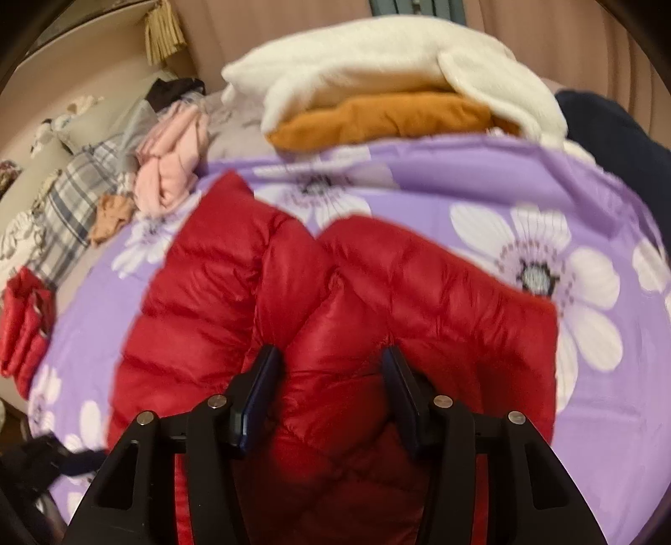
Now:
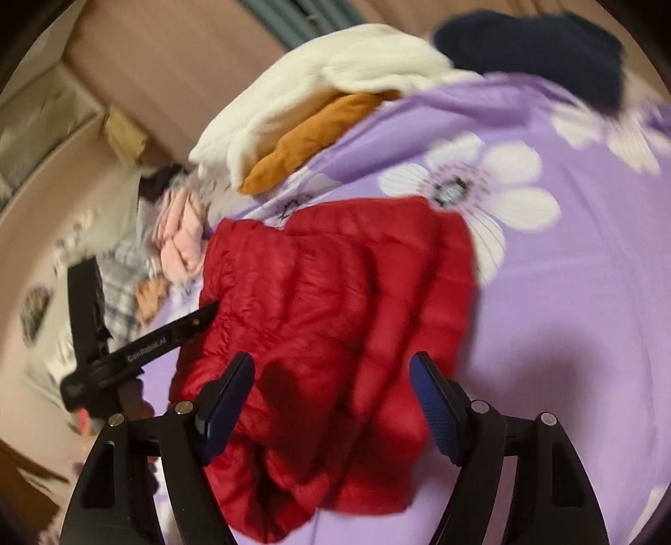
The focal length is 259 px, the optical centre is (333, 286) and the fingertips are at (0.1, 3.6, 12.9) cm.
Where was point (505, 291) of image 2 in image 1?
[565, 431]
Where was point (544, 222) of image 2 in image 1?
[608, 363]
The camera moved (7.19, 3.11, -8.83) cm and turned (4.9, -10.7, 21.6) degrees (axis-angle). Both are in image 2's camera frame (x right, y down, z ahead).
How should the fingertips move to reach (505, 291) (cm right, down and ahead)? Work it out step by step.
In image 1: (565, 431)
Lens distortion: too large to triangulate
Estimated depth: about 14.5 cm
Right of the camera: about 11.5 cm
Down from the camera: about 0.4 cm
Offset = (right, down, depth) - fingertips = (11.5, 0.4, 14.5) - (0.1, 3.6, 12.9) = (11.4, -3.2, 1.6) cm
Is that point where the fingertips would close? no
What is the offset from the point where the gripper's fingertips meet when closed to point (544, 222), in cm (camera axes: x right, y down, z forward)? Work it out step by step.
In image 1: (608, 363)
Lens distortion: too large to triangulate
Estimated depth: about 14.4 cm
Right of the camera: about 16.1 cm
Down from the camera: about -4.8 cm
Offset = (right, down, depth) - fingertips = (16.1, -4.8, 14.4) - (0.1, 3.6, 12.9) = (16.0, -8.4, 1.5) cm
Is that point where the fingertips would close? no
